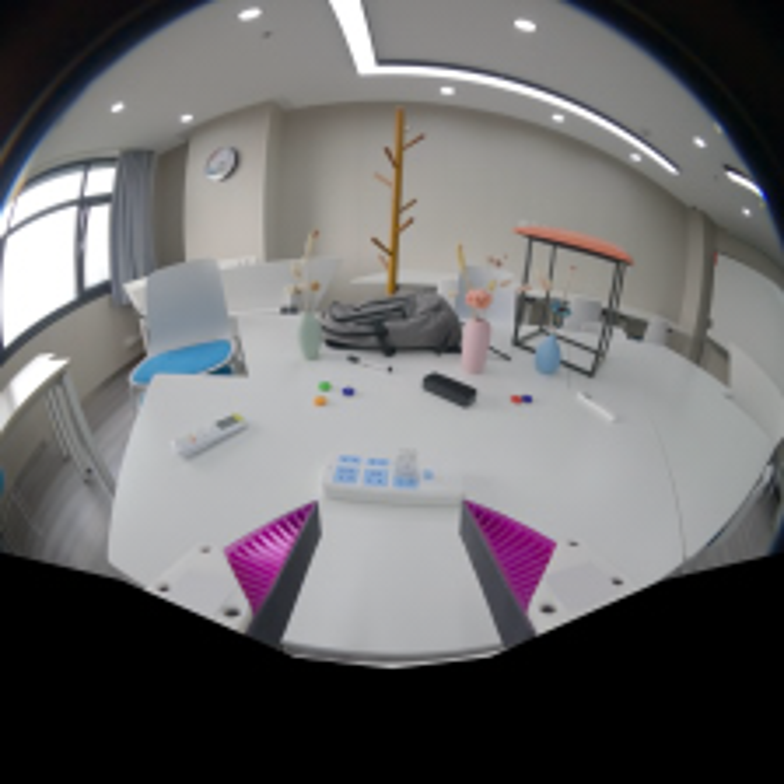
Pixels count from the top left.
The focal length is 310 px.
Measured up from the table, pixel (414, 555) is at zero centimetres.
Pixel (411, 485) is three centimetres above the table.
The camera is thirty-six centimetres above the table.
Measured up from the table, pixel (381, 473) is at three centimetres.
